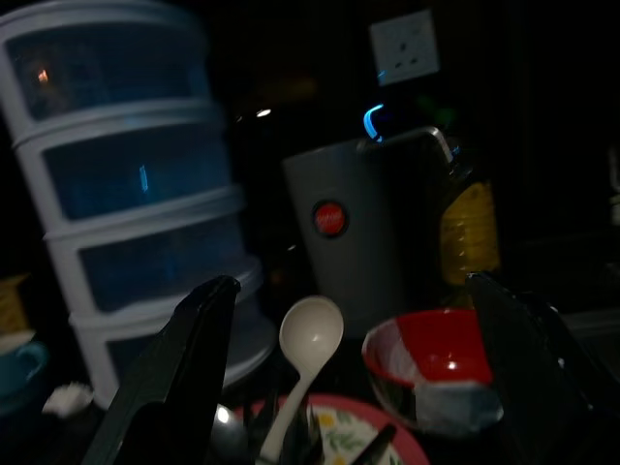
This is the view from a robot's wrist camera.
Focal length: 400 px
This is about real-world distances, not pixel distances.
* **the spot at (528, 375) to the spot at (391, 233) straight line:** 0.420 metres
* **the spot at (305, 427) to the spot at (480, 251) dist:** 0.333 metres
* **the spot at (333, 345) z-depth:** 0.428 metres
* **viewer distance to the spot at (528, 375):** 0.077 metres
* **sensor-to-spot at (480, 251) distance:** 0.528 metres
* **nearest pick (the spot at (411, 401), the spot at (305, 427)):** the spot at (411, 401)
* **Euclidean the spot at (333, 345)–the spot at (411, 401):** 0.160 metres
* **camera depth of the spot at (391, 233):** 0.492 metres
